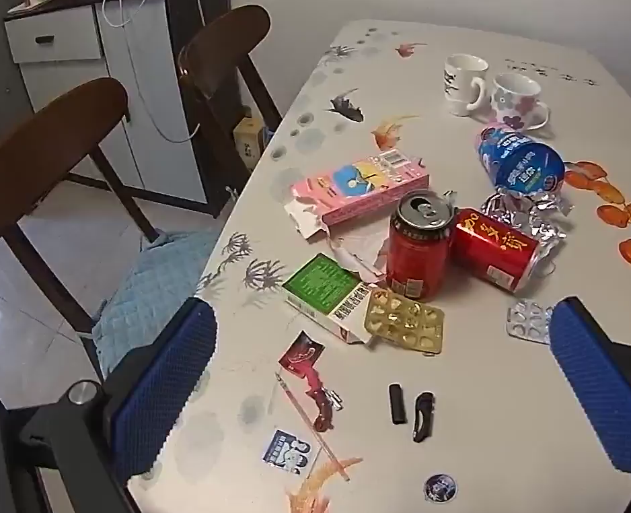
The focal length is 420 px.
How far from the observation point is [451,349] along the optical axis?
0.41 meters

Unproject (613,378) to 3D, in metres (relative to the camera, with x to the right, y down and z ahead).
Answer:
(0.062, 0.029, 0.070)

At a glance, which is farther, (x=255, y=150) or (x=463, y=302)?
(x=255, y=150)

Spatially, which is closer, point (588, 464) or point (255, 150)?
point (588, 464)

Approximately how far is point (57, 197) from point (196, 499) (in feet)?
6.31

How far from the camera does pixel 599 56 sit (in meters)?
1.01

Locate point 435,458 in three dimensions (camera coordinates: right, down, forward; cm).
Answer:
(9.9, 18.7, 33.3)

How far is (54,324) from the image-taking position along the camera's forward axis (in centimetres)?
129.2

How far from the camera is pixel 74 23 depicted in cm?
110.0

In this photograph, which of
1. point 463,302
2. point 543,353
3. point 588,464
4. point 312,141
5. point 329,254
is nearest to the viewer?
point 588,464

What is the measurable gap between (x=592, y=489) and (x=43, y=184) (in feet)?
3.10

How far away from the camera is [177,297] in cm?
83.9

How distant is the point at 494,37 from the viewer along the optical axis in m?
1.00

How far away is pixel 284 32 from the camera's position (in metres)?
1.32

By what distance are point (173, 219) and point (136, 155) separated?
294mm

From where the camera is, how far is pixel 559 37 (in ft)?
3.36

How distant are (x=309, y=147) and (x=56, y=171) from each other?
0.51 m

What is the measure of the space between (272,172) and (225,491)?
444 mm

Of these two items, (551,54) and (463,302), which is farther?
(551,54)

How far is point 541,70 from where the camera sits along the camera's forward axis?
842 mm

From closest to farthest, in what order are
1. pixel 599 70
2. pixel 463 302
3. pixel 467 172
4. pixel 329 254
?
pixel 463 302
pixel 329 254
pixel 467 172
pixel 599 70

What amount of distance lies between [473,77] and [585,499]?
639 mm

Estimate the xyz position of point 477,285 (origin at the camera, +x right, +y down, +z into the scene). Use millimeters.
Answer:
(185, 37, 454)
